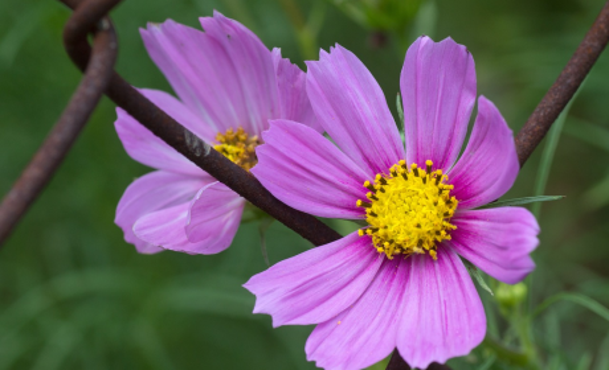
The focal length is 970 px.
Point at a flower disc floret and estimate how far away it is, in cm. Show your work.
Position in the image: (408, 210)
Endpoints: (376, 249), (441, 171)
Size in pixels = sqrt((441 - 376)**2 + (249 - 171)**2) = 102 px
Physical size ~ 2.0 cm
Distance = focal length * physical size / size in pixels = 970 * 2.0 / 102 = 19.0 cm
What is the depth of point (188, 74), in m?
0.201
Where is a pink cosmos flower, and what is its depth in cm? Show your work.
Position in the image: (213, 115)
Endpoints: (158, 250), (242, 25)
Size in pixels = sqrt((242 - 158)**2 + (250 - 25)**2) = 240 px
Physical size ~ 4.9 cm
Distance = focal length * physical size / size in pixels = 970 * 4.9 / 240 = 19.8 cm
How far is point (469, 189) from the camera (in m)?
0.184
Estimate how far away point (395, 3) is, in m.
0.300
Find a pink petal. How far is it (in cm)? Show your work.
Position in the image: (315, 282)
Endpoints: (254, 308), (380, 255)
Size in pixels = sqrt((380 - 254)**2 + (308 - 255)**2) = 137 px
Physical size ~ 2.5 cm
Distance = focal length * physical size / size in pixels = 970 * 2.5 / 137 = 17.7 cm
